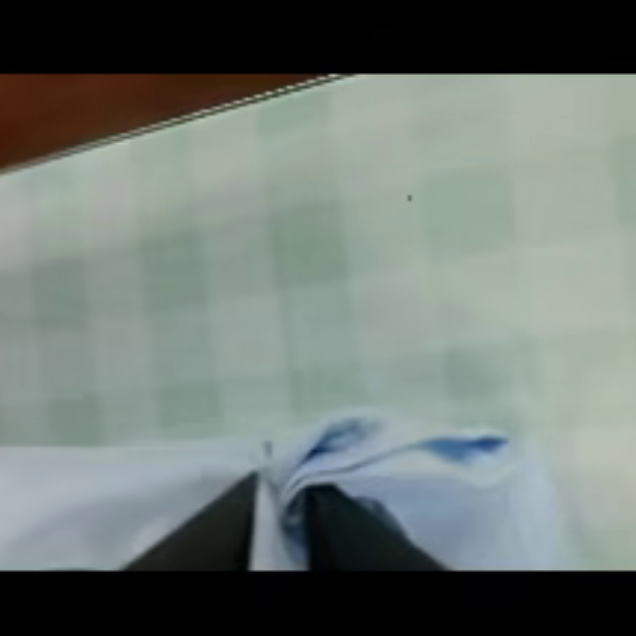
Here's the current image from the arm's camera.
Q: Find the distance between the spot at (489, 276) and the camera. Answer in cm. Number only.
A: 30.9
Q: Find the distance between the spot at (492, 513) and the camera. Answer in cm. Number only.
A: 30.0
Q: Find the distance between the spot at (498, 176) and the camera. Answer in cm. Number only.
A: 31.2
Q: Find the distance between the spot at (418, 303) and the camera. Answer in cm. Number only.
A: 31.9
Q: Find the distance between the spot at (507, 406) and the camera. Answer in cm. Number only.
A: 30.3
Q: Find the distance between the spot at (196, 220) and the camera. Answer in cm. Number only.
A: 36.0
